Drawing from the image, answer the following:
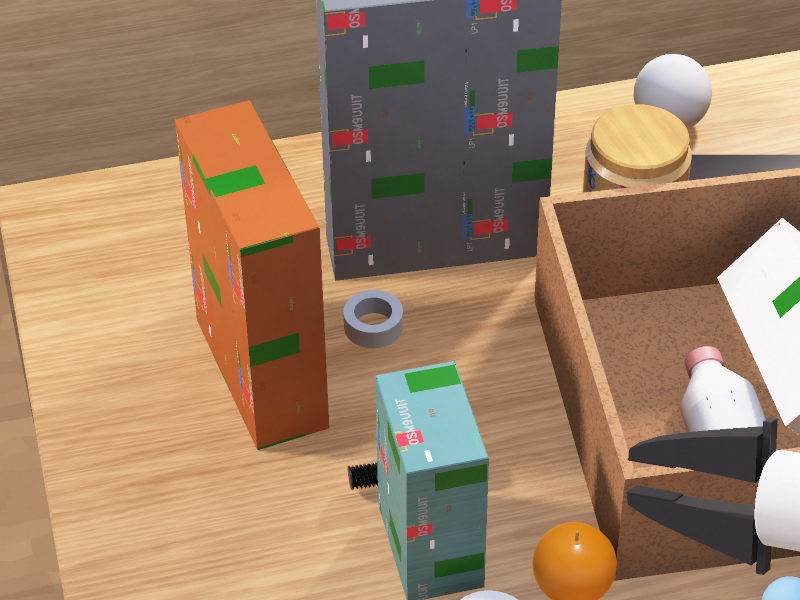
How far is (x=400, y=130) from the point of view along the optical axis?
1.70m

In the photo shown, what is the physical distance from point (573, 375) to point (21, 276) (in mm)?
500

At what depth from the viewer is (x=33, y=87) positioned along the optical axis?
2044 mm

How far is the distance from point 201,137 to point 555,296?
315 millimetres

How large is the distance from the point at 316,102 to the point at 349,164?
0.44 meters

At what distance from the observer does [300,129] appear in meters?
2.17

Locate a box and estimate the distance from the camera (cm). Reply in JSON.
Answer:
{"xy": [255, 272], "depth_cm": 154.2}

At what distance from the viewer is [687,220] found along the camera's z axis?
5.720 feet

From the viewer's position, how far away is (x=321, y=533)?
1.62m

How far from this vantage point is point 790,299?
5.420ft

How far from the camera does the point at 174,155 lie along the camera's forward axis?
214.9 cm

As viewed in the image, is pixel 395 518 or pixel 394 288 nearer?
pixel 395 518

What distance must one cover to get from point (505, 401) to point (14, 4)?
62.8 cm

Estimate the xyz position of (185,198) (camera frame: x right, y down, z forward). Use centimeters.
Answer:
(-17.1, -8.1, 167.2)

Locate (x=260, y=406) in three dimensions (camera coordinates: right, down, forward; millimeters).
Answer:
(-109, 83, 1646)

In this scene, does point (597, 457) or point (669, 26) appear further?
point (669, 26)

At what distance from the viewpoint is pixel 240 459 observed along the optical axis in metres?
1.68

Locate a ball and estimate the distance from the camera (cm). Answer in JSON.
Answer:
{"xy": [675, 87], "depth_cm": 189.5}

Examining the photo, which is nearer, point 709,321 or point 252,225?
point 252,225
